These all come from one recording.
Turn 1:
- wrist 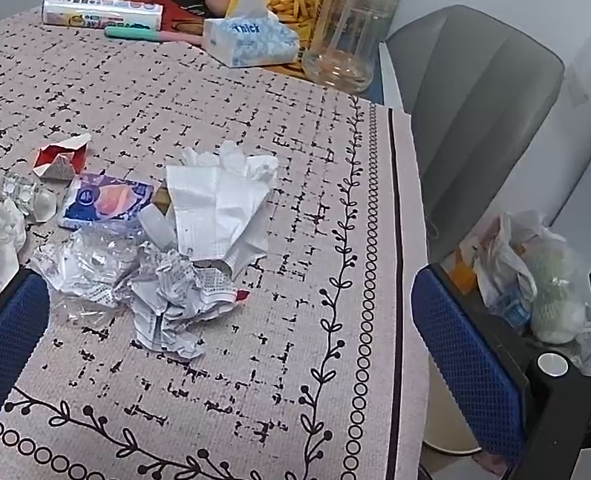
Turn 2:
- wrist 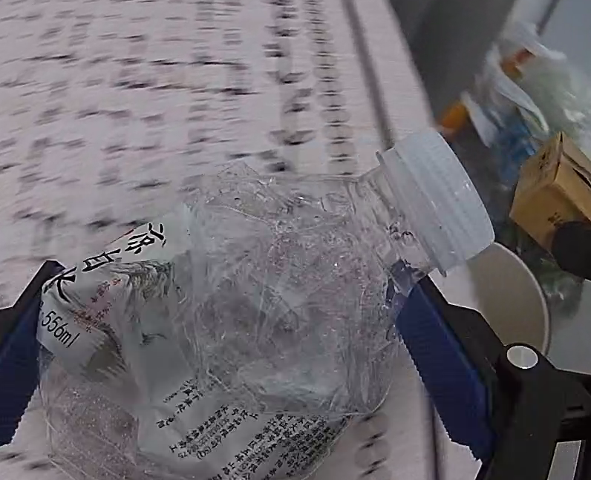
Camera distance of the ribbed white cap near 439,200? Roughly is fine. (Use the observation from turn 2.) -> 104 mm
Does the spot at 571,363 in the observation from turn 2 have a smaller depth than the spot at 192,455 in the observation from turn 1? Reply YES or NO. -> NO
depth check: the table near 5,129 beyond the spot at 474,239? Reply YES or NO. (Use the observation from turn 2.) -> YES
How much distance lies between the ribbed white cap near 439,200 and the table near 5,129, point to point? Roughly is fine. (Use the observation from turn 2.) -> 216 mm
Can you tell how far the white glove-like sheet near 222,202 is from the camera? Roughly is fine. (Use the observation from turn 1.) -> 322 mm
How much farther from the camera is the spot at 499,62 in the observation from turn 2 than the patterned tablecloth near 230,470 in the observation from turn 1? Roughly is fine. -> 663 mm
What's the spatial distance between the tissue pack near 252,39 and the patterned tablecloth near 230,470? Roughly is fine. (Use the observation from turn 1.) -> 577 mm
